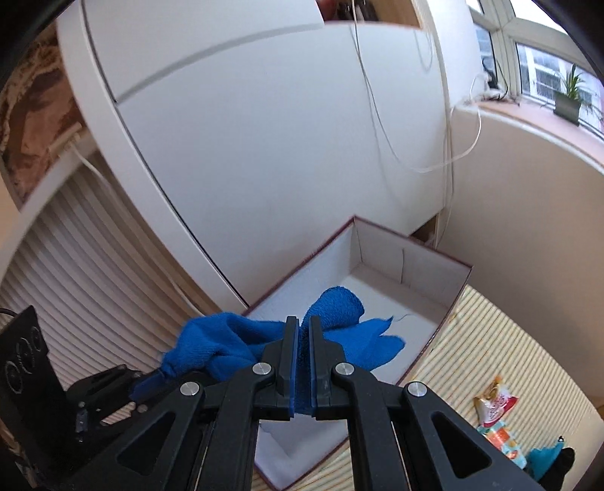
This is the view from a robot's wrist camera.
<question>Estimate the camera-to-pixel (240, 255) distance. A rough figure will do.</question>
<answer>It's about 36 cm away.</answer>
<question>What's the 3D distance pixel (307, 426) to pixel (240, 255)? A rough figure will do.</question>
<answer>About 27 cm apart.</answer>
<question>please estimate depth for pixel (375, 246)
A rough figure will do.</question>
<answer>Pixel (375, 246) sits about 33 cm away.</answer>
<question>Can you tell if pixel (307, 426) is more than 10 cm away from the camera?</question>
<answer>yep</answer>
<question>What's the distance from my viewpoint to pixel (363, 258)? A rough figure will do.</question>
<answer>Maybe 38 cm.</answer>
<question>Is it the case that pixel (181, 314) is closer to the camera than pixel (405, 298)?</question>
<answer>nope</answer>
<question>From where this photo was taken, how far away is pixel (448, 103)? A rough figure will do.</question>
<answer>The camera is 38 cm from pixel (448, 103).</answer>
